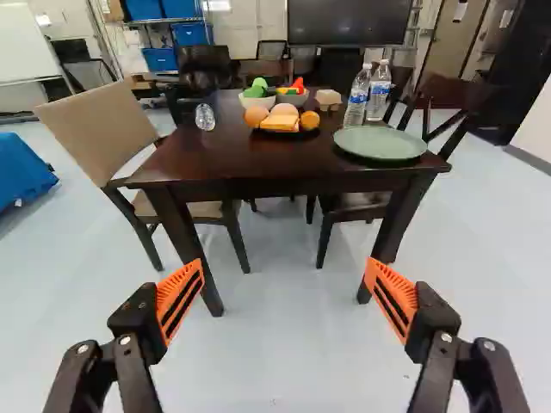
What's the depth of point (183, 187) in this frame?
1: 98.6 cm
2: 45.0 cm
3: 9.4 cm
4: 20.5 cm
2: 45.0 cm
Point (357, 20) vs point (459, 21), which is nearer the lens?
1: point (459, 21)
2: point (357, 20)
2: point (357, 20)
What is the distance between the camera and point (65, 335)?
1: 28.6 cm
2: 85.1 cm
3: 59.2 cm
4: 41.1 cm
2: 85.1 cm
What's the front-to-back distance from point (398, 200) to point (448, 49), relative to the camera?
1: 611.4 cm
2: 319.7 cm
2: 319.7 cm
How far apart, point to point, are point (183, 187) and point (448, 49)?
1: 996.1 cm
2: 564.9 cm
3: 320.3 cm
2: 564.9 cm
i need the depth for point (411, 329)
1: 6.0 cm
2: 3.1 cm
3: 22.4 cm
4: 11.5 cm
4: 11.5 cm
